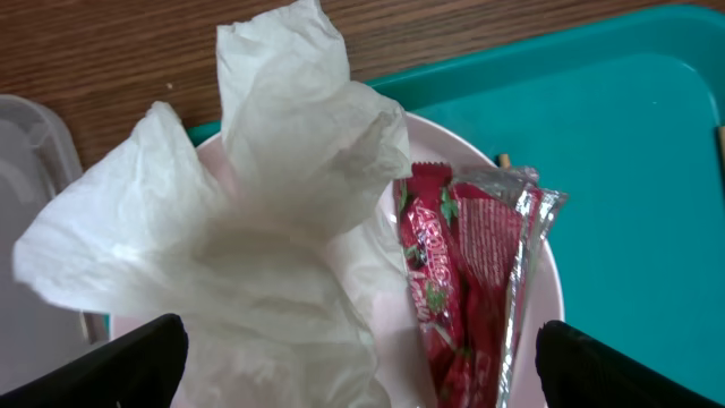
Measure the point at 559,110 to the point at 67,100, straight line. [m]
About 0.228 meters, straight-line.
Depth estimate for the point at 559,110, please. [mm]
The depth is 168 millimeters.
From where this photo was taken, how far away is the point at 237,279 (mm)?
That's 139 millimeters.
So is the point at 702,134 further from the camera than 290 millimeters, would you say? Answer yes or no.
No.
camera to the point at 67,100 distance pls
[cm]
Roughly 17.0 centimeters from the viewpoint.
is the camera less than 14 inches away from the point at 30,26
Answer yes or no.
Yes.
